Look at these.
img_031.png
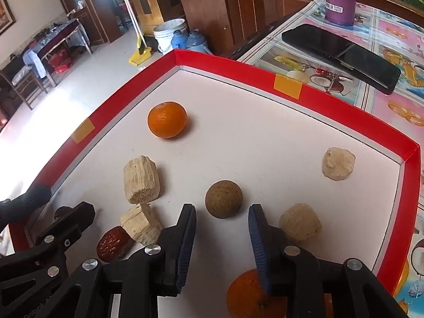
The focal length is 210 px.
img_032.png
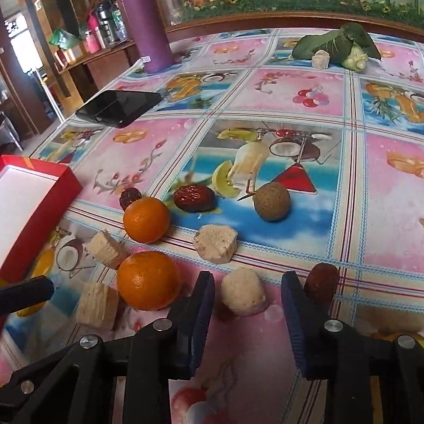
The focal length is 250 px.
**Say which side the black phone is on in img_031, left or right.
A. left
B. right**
B

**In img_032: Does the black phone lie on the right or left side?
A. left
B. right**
A

